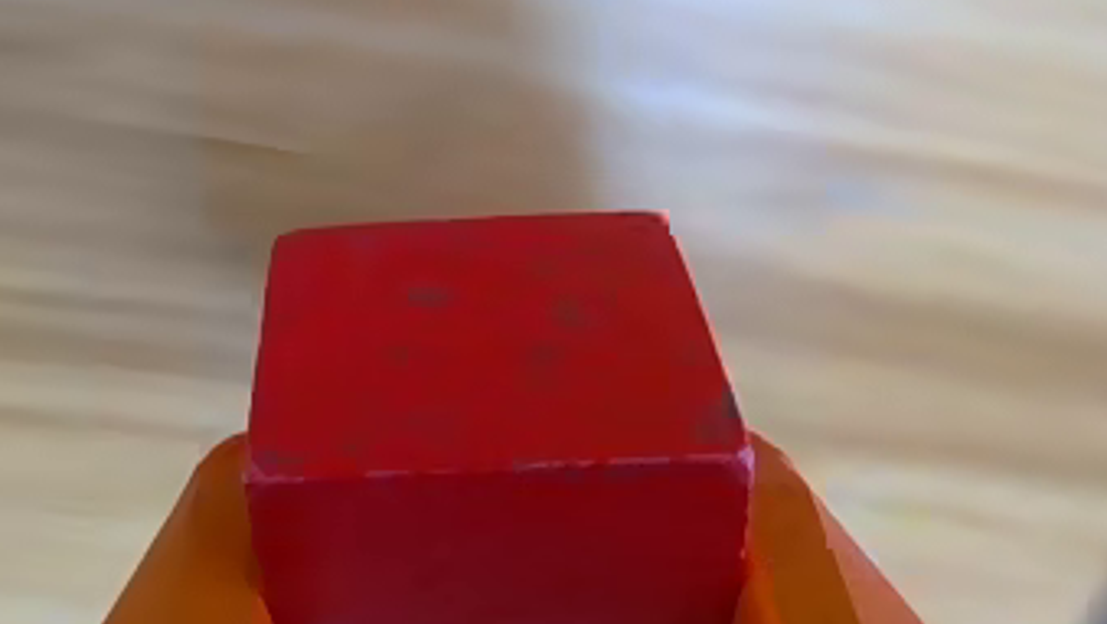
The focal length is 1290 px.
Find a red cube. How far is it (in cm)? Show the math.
Pixel: (497, 442)
Endpoints: (253, 512), (749, 489)
Size in pixels = sqrt((749 - 253)**2 + (512 - 489)**2) = 497 px
Actual size ~ 4.2 cm
Distance = focal length * actual size / size in pixels = 1290 * 4.2 / 497 = 10.9 cm
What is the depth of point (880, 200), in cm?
16.9
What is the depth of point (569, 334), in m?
0.12
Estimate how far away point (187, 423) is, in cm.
18.2
